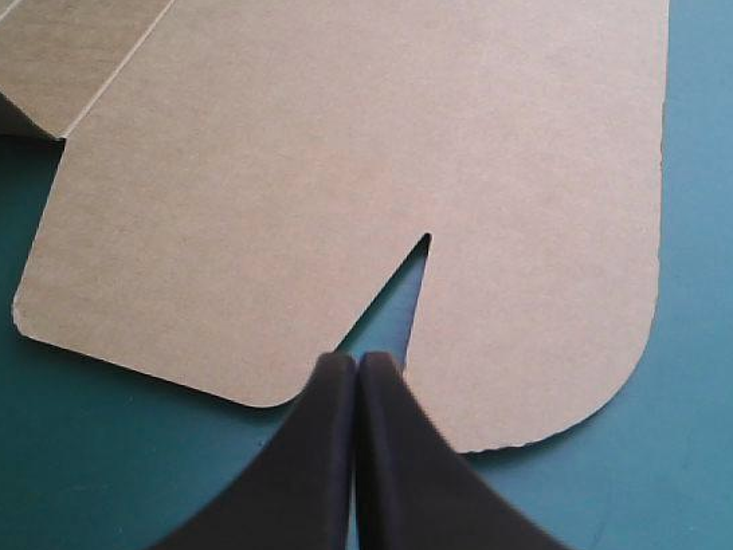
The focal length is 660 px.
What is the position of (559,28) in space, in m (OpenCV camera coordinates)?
(0.114, -0.146, 0.389)

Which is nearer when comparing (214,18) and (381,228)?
(381,228)

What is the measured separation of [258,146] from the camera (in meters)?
0.326

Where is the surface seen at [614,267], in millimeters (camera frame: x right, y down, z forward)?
(109, -4, 298)

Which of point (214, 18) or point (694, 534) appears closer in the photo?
point (694, 534)

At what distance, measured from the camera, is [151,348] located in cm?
26.6

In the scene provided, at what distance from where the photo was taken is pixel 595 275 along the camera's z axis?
0.968 feet

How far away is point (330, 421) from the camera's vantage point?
0.094 m

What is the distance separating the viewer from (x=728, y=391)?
0.269 m

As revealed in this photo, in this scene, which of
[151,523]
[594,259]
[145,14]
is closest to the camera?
[151,523]

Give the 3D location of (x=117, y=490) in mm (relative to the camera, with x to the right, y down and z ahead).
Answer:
(-88, 75, 239)

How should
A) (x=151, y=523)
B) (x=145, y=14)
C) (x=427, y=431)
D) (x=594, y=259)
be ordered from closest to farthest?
(x=427, y=431)
(x=151, y=523)
(x=594, y=259)
(x=145, y=14)

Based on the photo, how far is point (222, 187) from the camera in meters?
0.311

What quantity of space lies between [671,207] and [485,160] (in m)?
0.089

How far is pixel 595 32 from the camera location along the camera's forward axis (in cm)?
38.7

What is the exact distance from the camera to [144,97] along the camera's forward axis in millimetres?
340

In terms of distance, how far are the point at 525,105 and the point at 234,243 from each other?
0.173 metres

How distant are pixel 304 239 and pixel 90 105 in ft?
0.460

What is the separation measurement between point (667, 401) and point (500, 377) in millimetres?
64

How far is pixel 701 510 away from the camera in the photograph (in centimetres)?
24.5

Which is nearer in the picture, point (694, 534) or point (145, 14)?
point (694, 534)

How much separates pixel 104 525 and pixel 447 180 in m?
0.203
